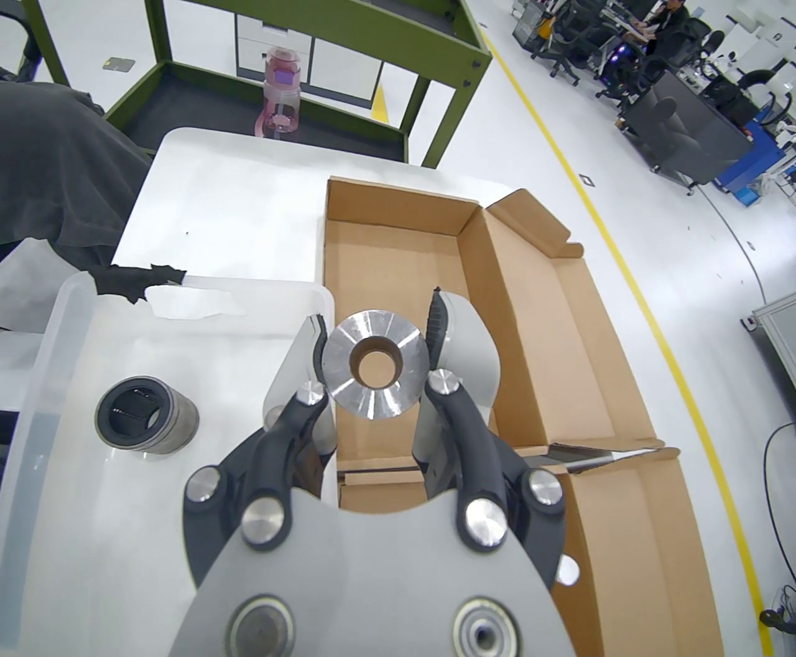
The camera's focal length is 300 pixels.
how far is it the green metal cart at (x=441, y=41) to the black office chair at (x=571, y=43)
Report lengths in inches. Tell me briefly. Just about 160.6 inches.
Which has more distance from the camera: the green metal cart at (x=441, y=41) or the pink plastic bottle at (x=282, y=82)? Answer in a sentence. The pink plastic bottle lies farther out.
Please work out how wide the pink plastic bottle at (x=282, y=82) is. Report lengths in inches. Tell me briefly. Just about 2.9 inches.
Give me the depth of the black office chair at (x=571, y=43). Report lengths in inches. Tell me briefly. Around 115.8 inches.
